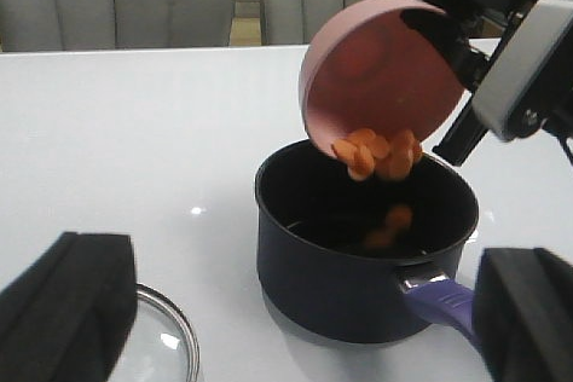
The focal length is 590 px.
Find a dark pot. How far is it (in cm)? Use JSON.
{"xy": [341, 289], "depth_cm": 39.6}
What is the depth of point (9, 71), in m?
0.794
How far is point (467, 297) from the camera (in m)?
0.352
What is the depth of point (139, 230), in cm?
52.7
